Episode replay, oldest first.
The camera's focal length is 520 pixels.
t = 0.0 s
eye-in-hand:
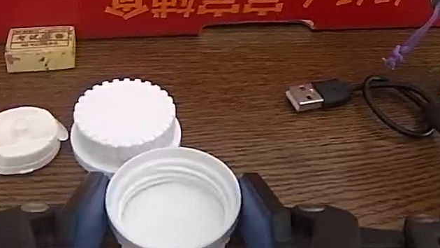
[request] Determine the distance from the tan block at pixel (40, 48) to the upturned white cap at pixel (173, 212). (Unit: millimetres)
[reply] 111 millimetres
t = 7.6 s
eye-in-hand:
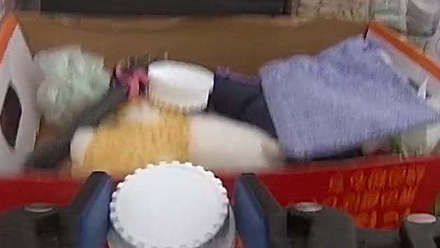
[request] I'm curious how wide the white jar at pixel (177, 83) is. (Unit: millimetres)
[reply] 39 millimetres
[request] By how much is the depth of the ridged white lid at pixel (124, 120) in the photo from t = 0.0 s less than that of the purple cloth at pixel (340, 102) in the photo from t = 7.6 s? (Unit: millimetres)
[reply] 134 millimetres
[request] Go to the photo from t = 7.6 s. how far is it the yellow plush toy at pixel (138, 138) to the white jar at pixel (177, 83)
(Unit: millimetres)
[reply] 50 millimetres
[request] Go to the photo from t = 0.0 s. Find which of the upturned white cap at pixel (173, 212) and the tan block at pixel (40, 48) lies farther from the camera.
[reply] The tan block
